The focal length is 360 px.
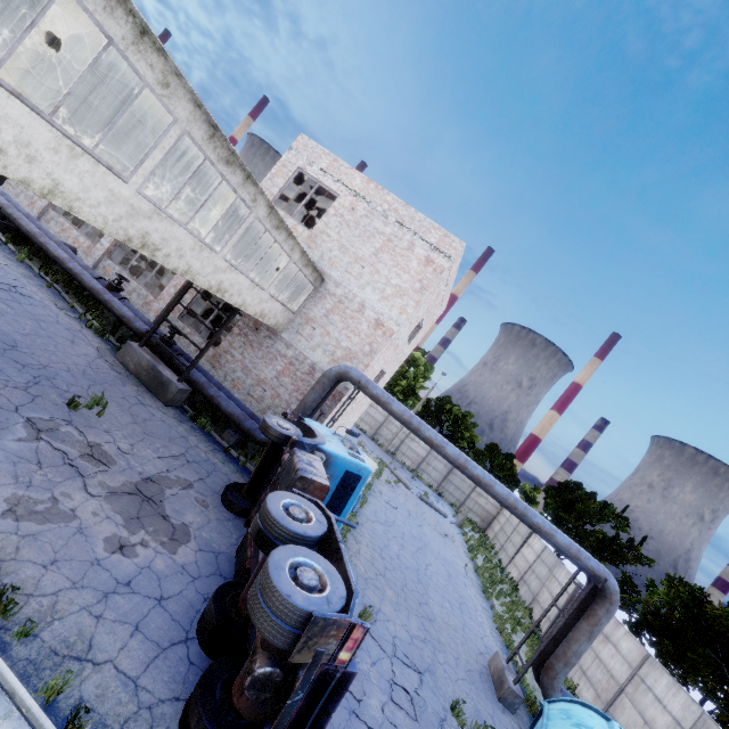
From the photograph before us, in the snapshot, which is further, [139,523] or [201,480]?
[201,480]

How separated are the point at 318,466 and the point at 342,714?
473 cm

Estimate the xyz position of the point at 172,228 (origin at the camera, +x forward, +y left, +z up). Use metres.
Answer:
(8.16, 4.30, 3.05)

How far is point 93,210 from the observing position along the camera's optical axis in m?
6.57

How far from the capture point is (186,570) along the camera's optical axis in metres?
7.56

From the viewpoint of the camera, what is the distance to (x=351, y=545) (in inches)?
546

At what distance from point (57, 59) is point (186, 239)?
163 inches

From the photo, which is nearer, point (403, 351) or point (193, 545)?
point (193, 545)

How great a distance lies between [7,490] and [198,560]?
12.2 ft

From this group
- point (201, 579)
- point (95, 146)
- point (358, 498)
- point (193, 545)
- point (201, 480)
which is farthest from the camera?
point (358, 498)

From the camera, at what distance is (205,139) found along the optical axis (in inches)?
293

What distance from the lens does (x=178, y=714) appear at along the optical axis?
5.25m

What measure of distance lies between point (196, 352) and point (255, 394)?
354 centimetres

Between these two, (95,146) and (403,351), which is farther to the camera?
(403,351)

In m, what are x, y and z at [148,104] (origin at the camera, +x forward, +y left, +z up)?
(9.46, 5.60, 6.76)

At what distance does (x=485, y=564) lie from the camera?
2527 cm

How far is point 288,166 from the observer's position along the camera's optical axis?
1731 cm

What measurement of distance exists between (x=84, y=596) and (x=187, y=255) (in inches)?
281

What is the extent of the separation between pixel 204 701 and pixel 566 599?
22.2 metres

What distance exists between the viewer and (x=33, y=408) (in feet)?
28.0

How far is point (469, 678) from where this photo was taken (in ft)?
37.7

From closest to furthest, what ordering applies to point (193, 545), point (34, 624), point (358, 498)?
1. point (34, 624)
2. point (193, 545)
3. point (358, 498)

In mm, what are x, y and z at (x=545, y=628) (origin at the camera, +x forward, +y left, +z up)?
(20625, -10216, -14921)
